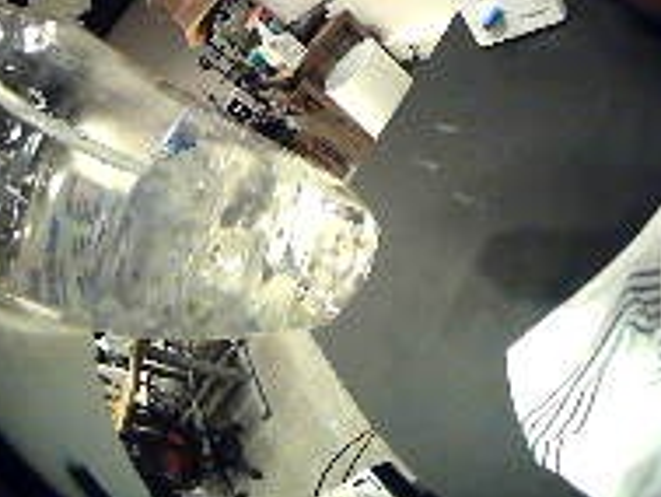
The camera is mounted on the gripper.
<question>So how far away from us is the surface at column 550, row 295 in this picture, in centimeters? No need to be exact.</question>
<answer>21 centimeters</answer>
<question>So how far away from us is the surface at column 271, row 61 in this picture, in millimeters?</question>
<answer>1043 millimeters</answer>
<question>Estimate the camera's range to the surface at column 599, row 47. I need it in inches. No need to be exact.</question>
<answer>6 inches</answer>
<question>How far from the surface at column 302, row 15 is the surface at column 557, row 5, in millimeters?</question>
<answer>1486 millimeters</answer>
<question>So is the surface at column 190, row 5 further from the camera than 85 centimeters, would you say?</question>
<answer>yes</answer>
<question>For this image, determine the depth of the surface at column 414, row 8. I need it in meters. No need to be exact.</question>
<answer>0.65 meters</answer>
